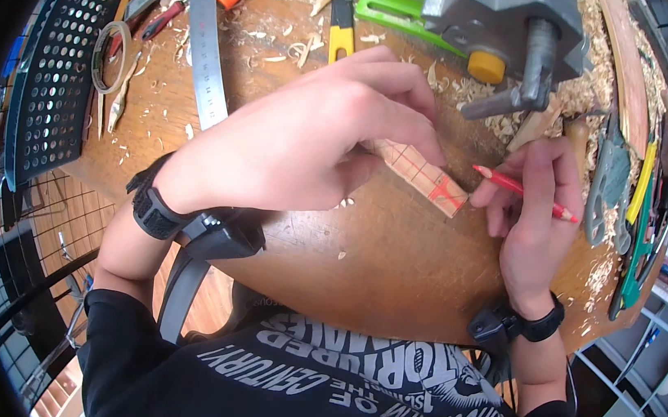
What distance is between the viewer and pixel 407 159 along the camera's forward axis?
0.171 metres

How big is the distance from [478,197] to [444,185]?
30mm

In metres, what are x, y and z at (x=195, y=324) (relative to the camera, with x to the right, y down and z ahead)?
(-0.857, 0.683, 1.229)

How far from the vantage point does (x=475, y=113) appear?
16.8cm

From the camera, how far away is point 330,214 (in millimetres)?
198

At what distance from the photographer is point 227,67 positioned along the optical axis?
17.1 cm

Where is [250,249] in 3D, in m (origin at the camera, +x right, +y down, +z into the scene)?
(-0.056, 0.027, 0.159)

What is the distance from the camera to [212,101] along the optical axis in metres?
0.162

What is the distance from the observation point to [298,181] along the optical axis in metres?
0.111

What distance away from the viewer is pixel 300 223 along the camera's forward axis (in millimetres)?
201

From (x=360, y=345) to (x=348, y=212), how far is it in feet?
0.533

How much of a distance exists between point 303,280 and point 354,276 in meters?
0.045

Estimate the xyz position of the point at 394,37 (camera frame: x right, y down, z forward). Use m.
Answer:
(0.044, -0.134, 0.159)

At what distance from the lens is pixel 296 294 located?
0.217 meters

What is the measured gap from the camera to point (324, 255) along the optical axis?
20.6 cm

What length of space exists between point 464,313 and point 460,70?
0.752 feet

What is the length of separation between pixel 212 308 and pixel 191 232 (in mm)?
1278
